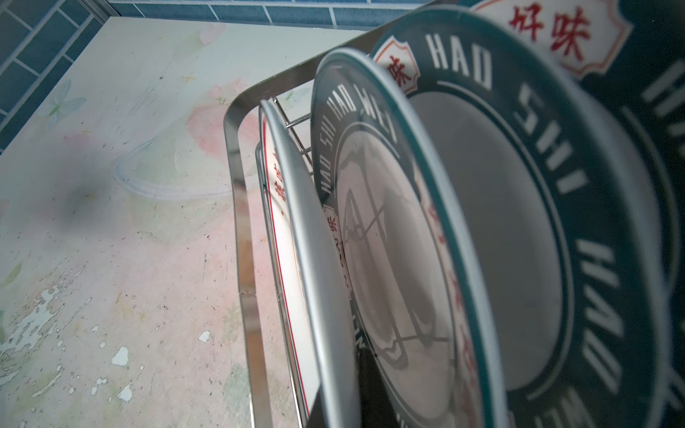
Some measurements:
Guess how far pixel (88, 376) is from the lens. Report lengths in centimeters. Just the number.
25.7
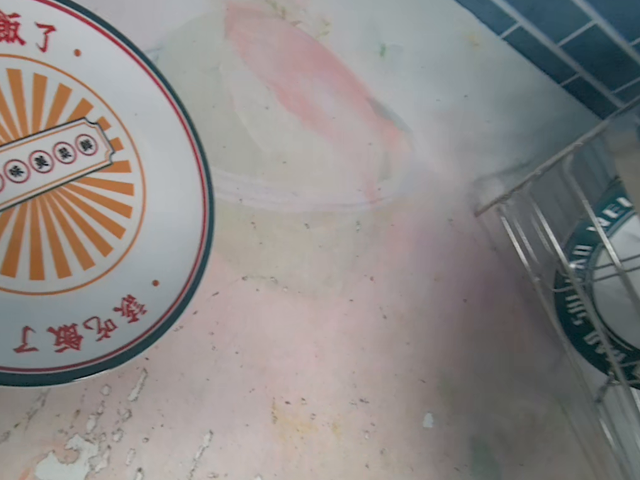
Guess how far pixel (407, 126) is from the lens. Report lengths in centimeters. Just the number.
40.8
